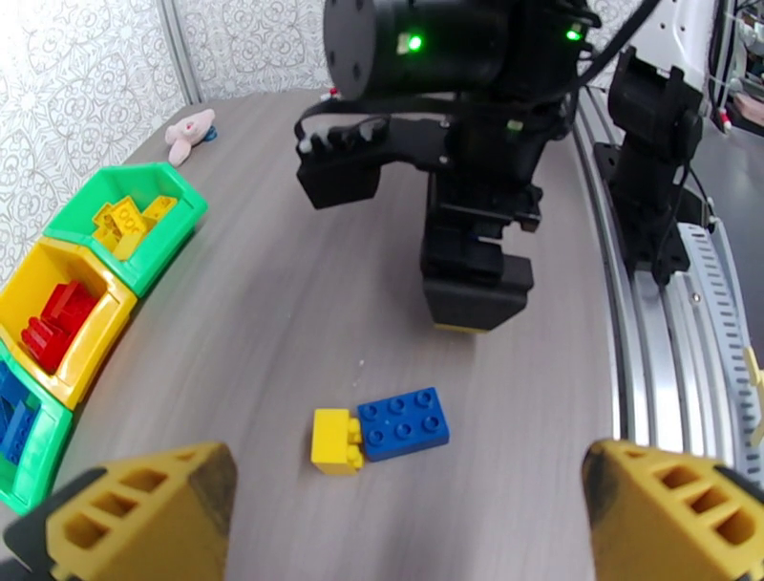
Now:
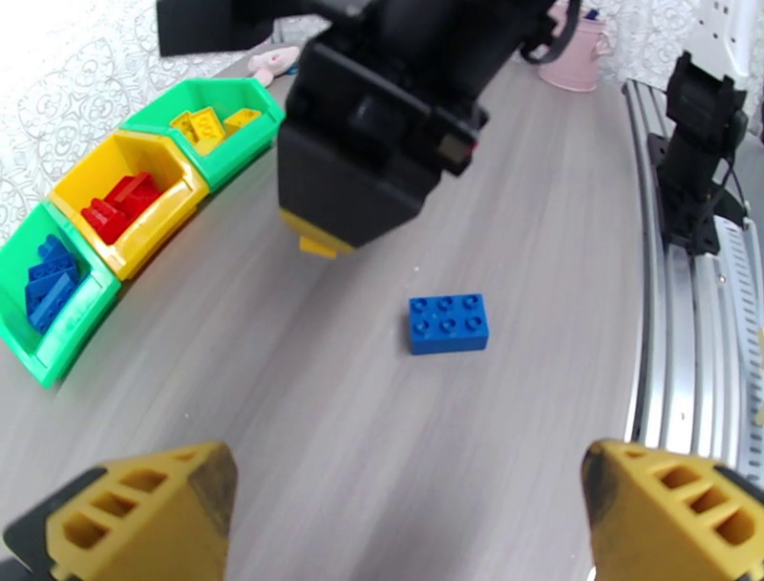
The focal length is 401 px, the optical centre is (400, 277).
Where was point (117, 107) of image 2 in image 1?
[45, 201]
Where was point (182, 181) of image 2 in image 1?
[108, 293]
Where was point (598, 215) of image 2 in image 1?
[552, 257]
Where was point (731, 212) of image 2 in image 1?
[693, 211]
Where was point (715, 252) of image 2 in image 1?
[685, 268]
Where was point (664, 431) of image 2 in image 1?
hidden
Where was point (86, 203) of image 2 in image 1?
[24, 323]
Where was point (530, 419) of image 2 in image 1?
[508, 507]
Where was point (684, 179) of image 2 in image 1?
[641, 193]
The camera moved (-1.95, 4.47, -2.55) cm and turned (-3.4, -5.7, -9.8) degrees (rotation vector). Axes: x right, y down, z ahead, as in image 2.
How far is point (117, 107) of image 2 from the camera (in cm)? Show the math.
In image 1: (45, 201)
Lens distortion: too large to triangulate
Depth by eye ~ 47.0 cm
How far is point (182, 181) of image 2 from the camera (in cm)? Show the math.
In image 1: (108, 293)
Lens distortion: too large to triangulate
Depth by eye ~ 31.5 cm
